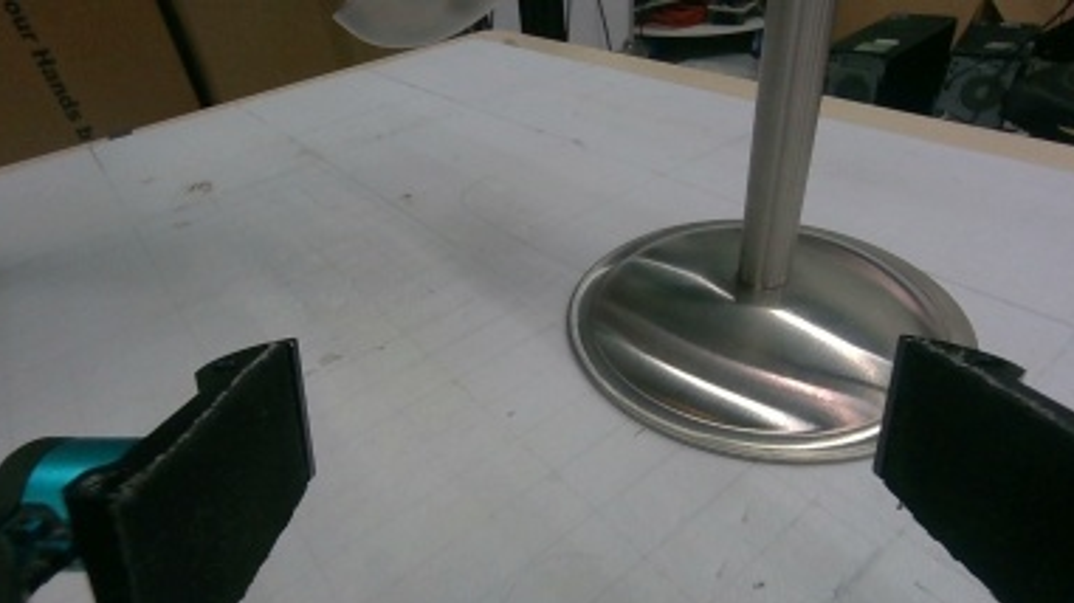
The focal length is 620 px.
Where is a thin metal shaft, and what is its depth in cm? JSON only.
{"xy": [762, 260], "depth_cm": 23.0}
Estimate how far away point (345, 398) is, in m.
0.229
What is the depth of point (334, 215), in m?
0.353
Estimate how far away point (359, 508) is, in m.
0.188
